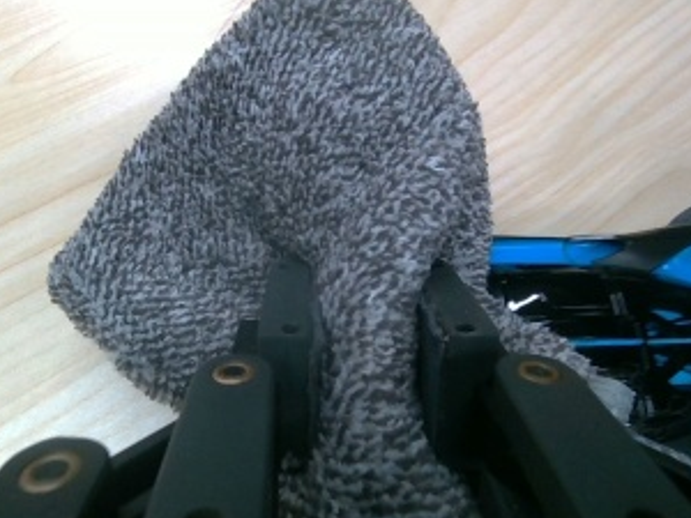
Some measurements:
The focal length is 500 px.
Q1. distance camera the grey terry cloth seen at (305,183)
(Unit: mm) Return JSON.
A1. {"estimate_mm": 94}

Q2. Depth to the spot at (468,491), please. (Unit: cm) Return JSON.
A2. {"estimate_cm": 7.5}

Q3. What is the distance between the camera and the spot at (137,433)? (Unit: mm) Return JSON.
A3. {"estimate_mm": 126}

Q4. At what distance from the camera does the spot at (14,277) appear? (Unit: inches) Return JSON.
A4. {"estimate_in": 5.4}

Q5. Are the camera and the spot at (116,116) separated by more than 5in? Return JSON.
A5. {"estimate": true}

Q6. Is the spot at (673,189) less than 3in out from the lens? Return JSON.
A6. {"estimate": false}

